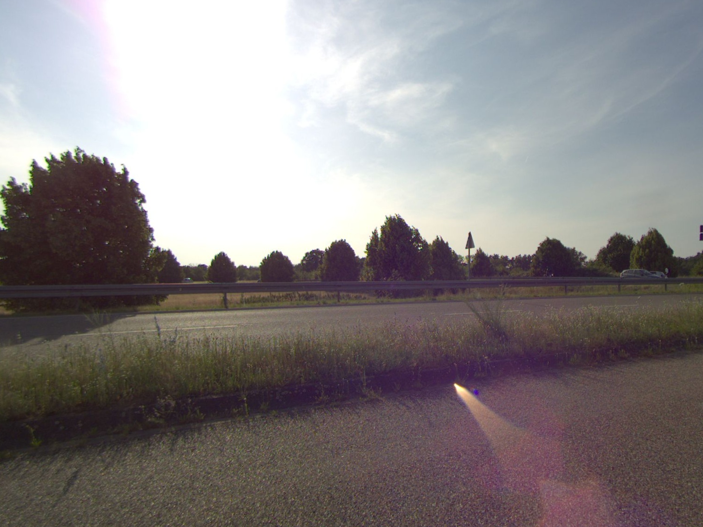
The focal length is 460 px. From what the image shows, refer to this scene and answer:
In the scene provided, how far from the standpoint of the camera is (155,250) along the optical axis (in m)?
19.1

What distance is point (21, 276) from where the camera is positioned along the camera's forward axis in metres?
15.4

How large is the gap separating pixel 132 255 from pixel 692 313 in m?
17.1

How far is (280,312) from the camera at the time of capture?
12.2 metres

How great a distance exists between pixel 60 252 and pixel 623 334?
1570cm

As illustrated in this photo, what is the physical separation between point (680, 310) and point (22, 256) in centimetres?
1877

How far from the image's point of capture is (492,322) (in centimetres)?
756

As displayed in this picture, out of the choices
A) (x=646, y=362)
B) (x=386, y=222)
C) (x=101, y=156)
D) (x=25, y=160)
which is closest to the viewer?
(x=646, y=362)

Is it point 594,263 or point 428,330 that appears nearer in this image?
point 428,330

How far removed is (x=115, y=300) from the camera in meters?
16.5

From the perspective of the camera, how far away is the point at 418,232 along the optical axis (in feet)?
97.6

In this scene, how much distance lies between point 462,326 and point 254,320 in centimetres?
559

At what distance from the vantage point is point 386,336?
637 centimetres

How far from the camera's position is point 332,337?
6.39m

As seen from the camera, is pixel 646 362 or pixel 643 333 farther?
pixel 643 333

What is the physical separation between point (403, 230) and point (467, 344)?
22851 millimetres

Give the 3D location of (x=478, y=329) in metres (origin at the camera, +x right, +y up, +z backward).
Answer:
(2.09, -1.02, -7.36)

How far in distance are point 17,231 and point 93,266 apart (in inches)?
94.0

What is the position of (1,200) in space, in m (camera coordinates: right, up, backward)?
(-11.53, 2.00, -15.87)

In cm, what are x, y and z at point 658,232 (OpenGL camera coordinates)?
(4675, 457, -6711)

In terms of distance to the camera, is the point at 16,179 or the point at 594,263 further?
the point at 594,263

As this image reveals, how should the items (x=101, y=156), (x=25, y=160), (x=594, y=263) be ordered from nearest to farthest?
(x=25, y=160) → (x=101, y=156) → (x=594, y=263)

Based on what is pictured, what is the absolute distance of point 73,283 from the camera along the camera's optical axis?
13.2 meters
